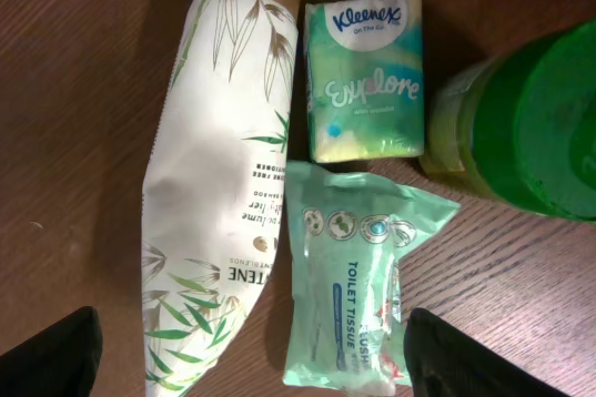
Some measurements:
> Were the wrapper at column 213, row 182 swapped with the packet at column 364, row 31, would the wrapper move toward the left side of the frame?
No.
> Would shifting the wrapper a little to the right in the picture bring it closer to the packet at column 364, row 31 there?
Yes.
